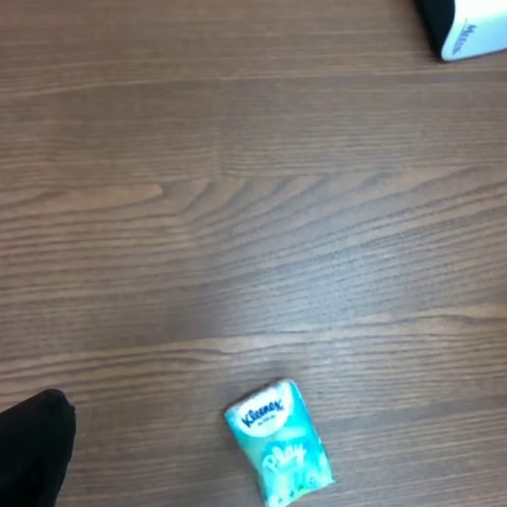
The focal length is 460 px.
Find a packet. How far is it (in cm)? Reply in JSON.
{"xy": [269, 420], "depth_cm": 30.4}
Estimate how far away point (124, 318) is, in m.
0.332
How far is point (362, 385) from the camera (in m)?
0.348
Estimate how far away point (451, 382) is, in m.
0.359
